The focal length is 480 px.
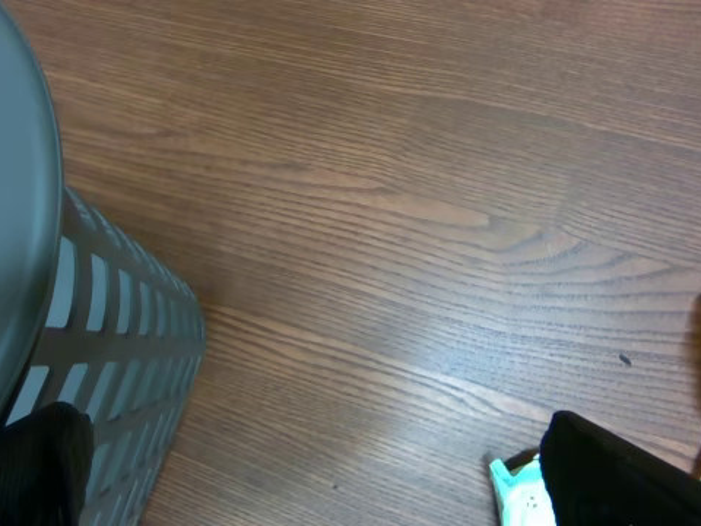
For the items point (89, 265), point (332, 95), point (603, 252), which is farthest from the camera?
point (332, 95)

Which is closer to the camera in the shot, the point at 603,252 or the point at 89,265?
the point at 89,265

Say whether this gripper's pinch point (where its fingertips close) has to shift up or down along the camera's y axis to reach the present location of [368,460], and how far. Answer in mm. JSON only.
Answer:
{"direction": "down", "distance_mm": 105}

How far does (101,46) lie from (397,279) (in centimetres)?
32.9

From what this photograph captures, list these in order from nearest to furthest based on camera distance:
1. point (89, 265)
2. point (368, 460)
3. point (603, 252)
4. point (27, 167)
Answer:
point (27, 167), point (89, 265), point (368, 460), point (603, 252)

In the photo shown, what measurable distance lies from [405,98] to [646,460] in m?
0.351

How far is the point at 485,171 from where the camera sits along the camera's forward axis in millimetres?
374

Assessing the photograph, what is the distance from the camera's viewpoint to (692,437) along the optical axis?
33.5cm

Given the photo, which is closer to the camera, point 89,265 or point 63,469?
point 63,469

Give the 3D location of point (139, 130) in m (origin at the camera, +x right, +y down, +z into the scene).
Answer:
(-0.177, -0.111, 0.384)

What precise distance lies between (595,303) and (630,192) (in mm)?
89

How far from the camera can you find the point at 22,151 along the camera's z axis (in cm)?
8.0

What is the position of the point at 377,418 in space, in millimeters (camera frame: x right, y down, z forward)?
(19, 111, 340)

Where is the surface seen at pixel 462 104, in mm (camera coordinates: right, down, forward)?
(88, -126, 384)

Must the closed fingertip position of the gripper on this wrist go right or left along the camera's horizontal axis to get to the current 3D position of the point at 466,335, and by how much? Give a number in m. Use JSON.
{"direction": "right", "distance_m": 0.092}

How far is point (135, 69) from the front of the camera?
0.395 metres

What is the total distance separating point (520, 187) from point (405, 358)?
0.156 m

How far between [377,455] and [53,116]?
30.8 cm

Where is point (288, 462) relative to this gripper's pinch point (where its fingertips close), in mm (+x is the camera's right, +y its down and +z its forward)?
(-36, 108, 240)

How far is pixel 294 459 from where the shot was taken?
335mm

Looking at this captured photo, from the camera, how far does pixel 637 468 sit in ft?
0.243

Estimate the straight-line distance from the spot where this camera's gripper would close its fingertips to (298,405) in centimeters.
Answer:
25.8

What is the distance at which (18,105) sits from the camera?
0.266ft

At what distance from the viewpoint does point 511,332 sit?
1.147 feet

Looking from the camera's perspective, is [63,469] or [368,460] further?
[368,460]

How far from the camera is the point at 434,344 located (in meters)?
0.349

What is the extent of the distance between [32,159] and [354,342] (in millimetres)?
287
